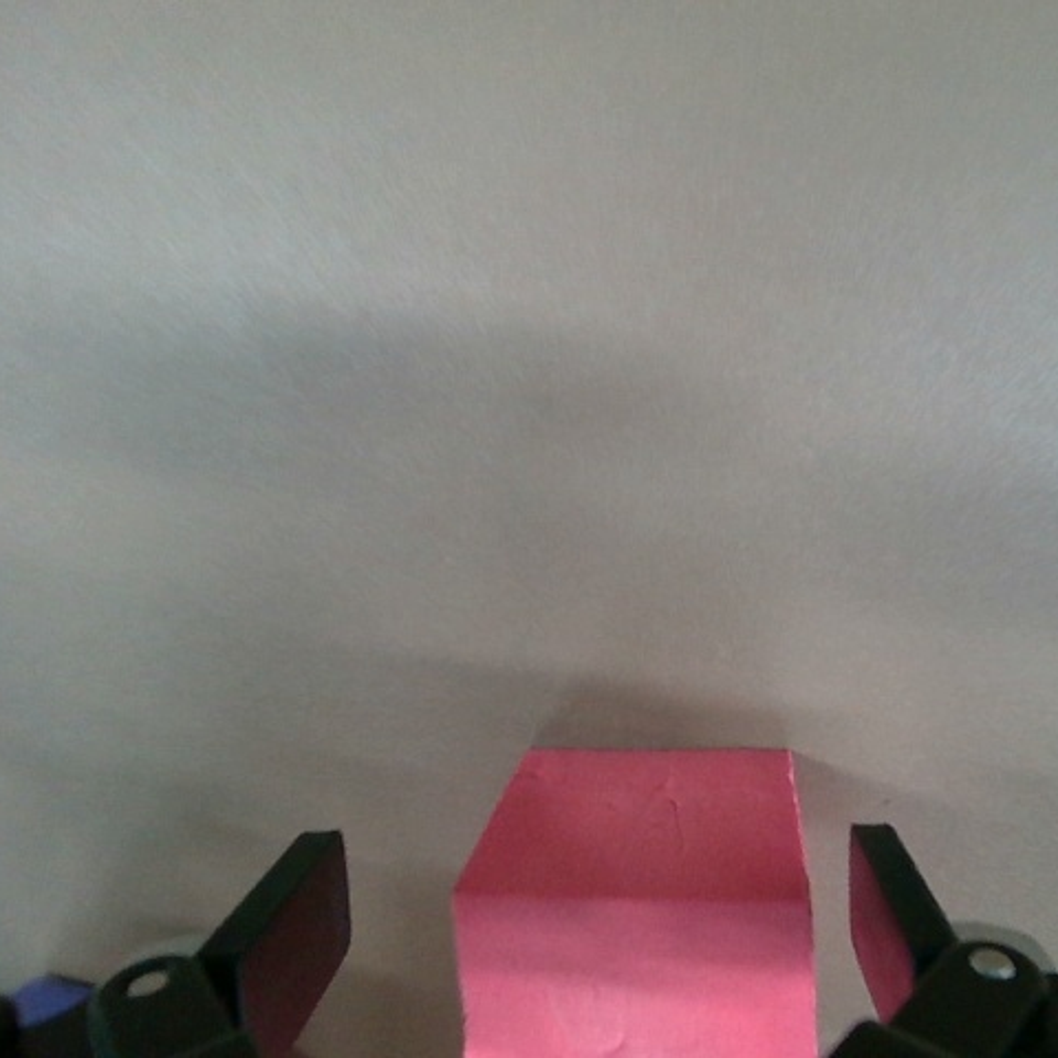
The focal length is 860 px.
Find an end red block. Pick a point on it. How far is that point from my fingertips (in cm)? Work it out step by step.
Where the fingertips would meet: at (599, 843), depth ≈ 16.4 cm
End red block: at (631, 882), depth ≈ 13.9 cm
Forward = object depth - fingertip depth = 13.9 - 16.4 = -2.5 cm
Right of the fingertips ≈ 0.7 cm
Down from the fingertips ≈ -0.3 cm
Distance = sqrt(forward^2 + right^2 + down^2) = sqrt((-2.5)^2 + 0.7^2 + (-0.3)^2) = 2.6 cm
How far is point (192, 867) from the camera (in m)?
0.212
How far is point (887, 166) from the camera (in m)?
0.173
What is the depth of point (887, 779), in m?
0.194
